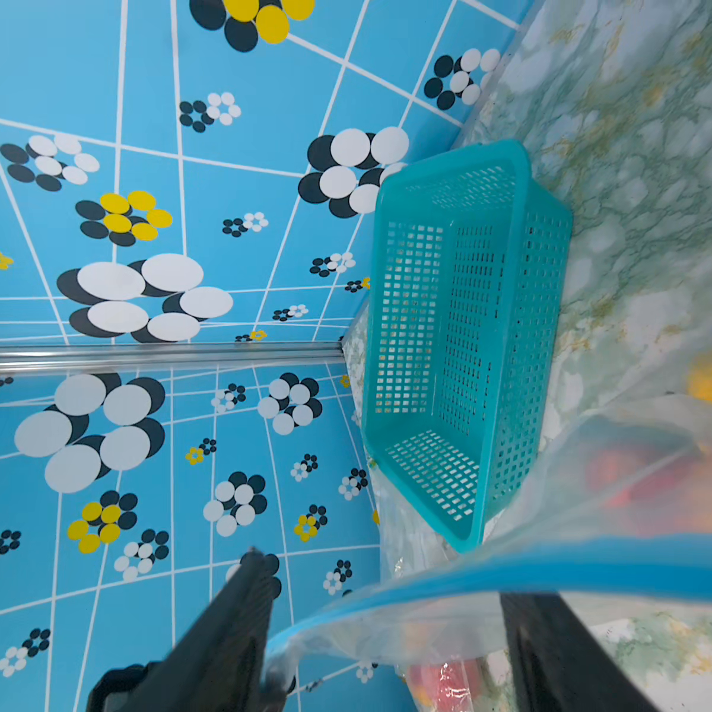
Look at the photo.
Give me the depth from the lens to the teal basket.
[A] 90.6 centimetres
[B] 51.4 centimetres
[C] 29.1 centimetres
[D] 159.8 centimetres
B
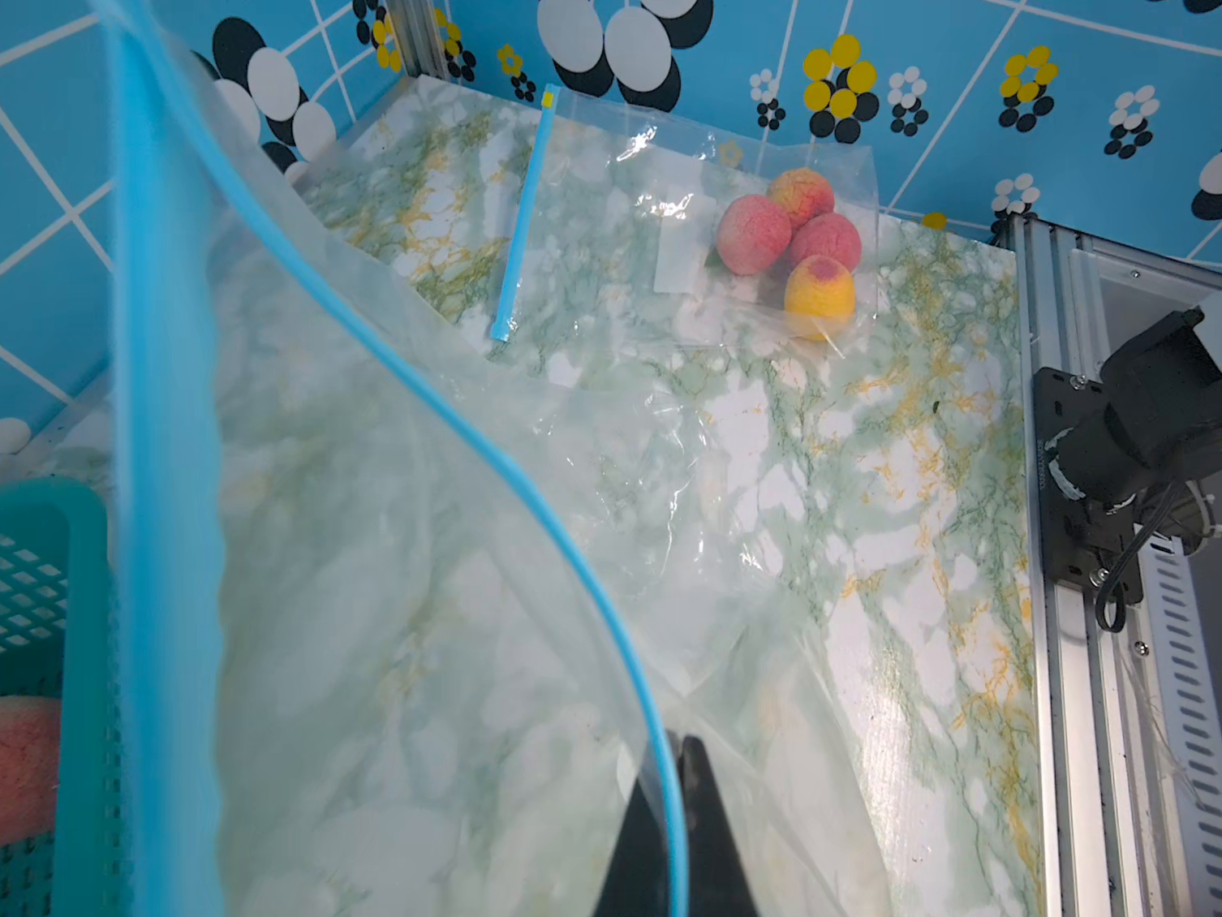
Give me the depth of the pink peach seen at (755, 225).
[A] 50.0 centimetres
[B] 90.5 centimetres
A
